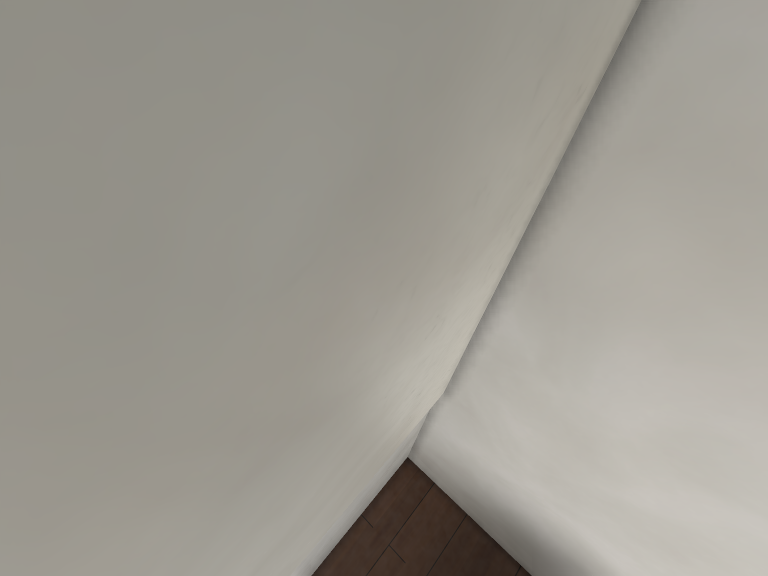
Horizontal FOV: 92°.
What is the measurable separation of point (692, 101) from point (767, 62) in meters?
0.055

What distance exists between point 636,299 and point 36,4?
0.633 metres

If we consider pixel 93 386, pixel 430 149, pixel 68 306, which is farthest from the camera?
pixel 430 149

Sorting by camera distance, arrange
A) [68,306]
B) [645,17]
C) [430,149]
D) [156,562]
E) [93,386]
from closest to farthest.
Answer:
[68,306]
[93,386]
[430,149]
[156,562]
[645,17]

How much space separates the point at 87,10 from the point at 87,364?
0.099m

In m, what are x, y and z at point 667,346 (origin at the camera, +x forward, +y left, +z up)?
(0.541, -0.415, -0.086)

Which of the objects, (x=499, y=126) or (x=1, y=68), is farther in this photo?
(x=499, y=126)

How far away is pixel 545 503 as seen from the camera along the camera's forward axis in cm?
113.1

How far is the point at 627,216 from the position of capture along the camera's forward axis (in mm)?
472

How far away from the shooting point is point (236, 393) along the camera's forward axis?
0.200m

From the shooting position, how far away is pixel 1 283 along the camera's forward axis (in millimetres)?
88

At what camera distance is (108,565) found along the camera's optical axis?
20.3cm

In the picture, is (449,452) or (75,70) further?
(449,452)

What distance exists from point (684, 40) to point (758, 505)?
0.712m

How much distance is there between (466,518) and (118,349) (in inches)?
80.70

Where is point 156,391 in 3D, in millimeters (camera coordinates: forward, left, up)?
(151, 93, -42)

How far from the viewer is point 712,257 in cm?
43.4

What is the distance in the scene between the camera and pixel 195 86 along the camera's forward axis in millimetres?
95

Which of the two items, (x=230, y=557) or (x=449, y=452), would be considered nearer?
(x=230, y=557)

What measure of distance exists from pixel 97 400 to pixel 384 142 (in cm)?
15.3

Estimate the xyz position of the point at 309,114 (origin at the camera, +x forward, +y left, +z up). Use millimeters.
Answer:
(128, 26, 60)

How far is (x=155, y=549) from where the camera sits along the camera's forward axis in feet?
0.774

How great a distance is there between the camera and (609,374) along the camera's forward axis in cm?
64.9
